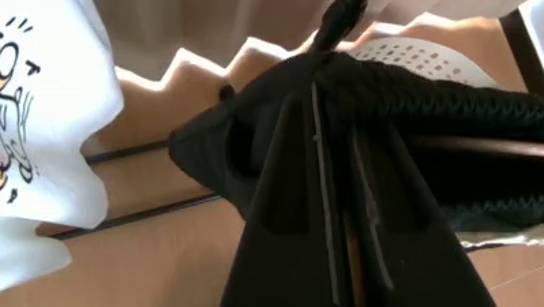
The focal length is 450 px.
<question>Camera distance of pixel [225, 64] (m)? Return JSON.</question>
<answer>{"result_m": 1.195}</answer>
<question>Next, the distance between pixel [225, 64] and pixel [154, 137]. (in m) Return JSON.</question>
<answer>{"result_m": 0.270}</answer>
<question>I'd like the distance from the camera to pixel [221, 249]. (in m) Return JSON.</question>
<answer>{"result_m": 1.131}</answer>
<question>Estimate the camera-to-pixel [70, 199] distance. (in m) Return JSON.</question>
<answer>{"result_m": 0.620}</answer>
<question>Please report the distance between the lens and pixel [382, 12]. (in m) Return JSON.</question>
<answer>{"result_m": 1.241}</answer>
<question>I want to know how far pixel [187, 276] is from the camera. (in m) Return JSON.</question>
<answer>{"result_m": 1.103}</answer>
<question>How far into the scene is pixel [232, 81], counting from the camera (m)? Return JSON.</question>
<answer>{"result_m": 1.230}</answer>
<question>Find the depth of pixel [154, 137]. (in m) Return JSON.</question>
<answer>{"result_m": 1.174}</answer>
